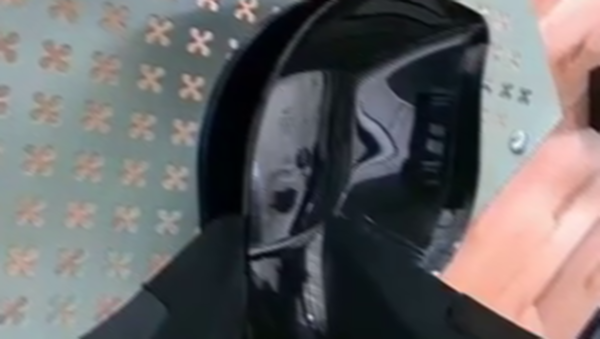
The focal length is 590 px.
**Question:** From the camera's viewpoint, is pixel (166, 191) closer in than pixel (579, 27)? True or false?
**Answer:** True.

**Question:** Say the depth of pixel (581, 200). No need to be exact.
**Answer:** 576 mm.

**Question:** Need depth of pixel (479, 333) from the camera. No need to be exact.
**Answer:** 68 mm.

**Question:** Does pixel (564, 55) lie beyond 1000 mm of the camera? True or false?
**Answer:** False.

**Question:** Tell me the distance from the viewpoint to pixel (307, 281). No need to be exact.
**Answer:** 131 mm.

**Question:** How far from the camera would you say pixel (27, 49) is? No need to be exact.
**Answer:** 117 mm.

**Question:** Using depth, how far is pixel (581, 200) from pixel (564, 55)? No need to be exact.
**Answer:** 143 mm.

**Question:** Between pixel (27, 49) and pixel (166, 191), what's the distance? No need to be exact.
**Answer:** 47 mm.

